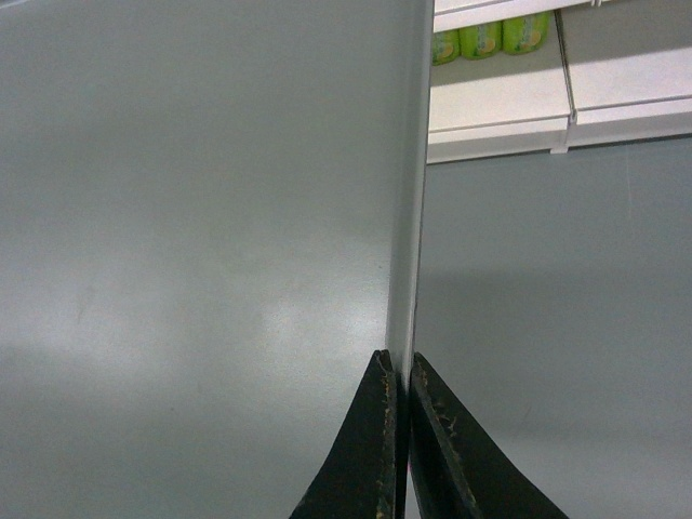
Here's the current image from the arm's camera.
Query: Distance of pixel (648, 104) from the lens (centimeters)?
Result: roughly 89.8 cm
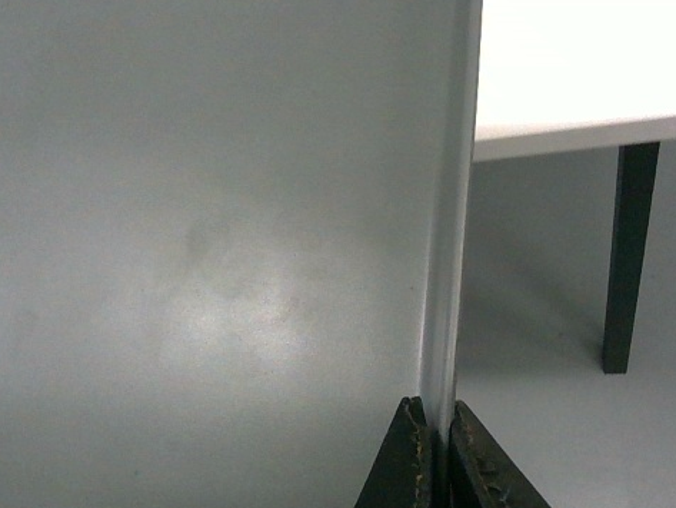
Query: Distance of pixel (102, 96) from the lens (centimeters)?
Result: roughly 15.9 cm
